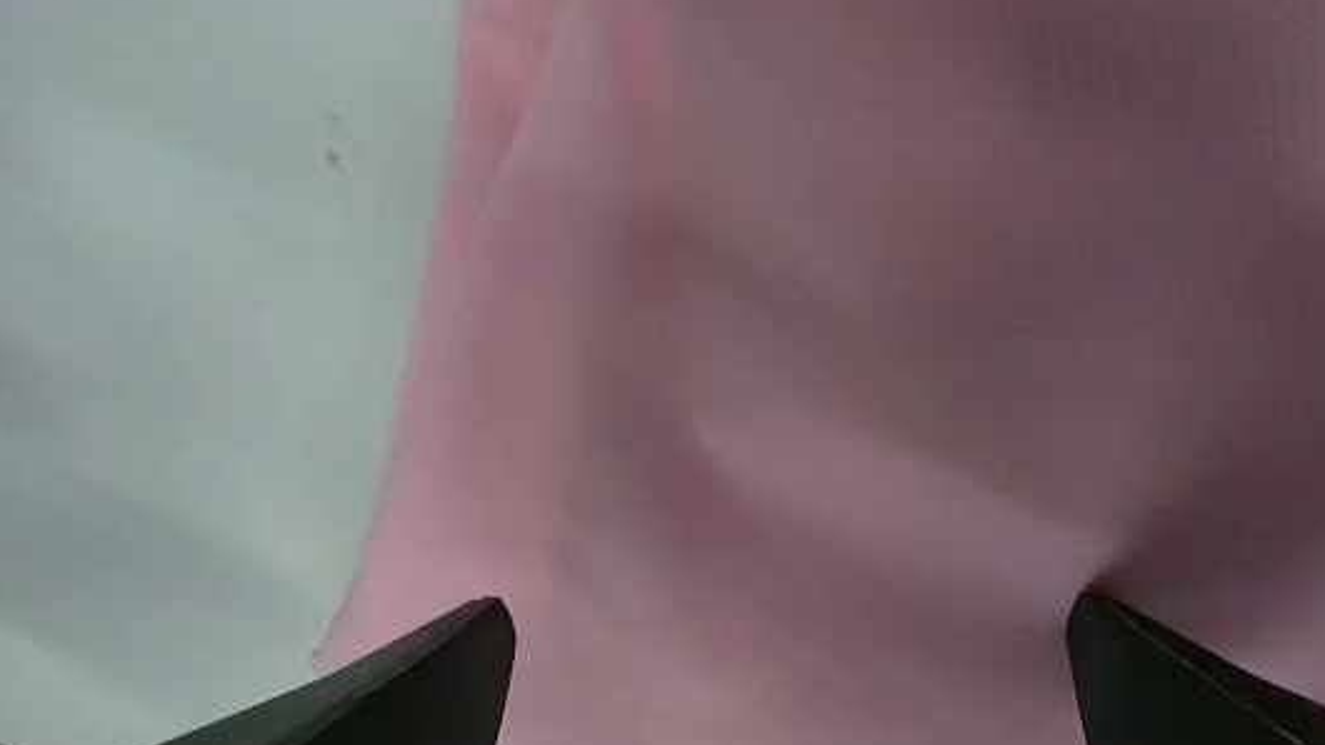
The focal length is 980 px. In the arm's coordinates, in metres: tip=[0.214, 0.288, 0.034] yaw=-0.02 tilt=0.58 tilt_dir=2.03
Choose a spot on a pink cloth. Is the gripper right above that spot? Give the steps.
Pink cloth: pixel (923, 268)
Where the gripper would land: (824, 570)
Gap right in the image ~ 0.015 m
Gap up in the image ~ 0.051 m
Image right, in the arm's axes = (cos(yaw), sin(yaw)) = (cos(-0.02), sin(-0.02)) = (1.000, -0.020)
Image up, in the arm's axes = (-sin(yaw), cos(yaw)) = (0.020, 1.000)
Move = gap right * image right + gap up * image up = 0.015 * (1.000, -0.020) + 0.051 * (0.020, 1.000) = (0.016, 0.051) m
Target = tip + move = (0.214, 0.288) + (0.016, 0.051) = (0.230, 0.339) m
Distance to move = sqrt(0.016**2 + 0.051**2) = 0.053 m
Lined up (within 0.02 m)? 0.053 >= 0.02, so no
